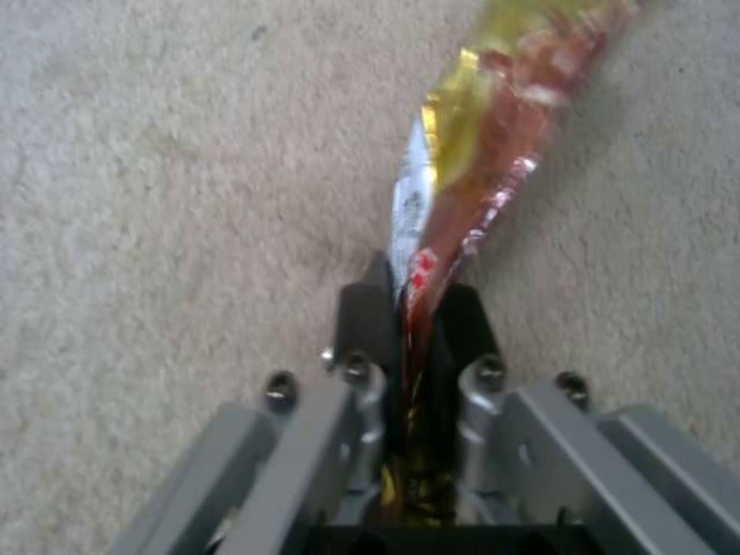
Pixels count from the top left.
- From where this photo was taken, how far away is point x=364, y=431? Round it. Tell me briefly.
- Measured from the camera, point x=364, y=431 is 9 cm away.
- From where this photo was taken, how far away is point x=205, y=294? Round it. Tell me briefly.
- Measured from the camera, point x=205, y=294 is 14 cm away.
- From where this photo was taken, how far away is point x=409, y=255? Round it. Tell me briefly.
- Measured from the camera, point x=409, y=255 is 12 cm away.
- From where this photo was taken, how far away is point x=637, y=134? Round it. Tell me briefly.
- Measured from the camera, point x=637, y=134 is 18 cm away.
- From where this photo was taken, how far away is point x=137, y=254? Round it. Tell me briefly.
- Measured from the camera, point x=137, y=254 is 14 cm away.
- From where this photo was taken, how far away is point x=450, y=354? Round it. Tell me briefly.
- Measured from the camera, point x=450, y=354 is 10 cm away.
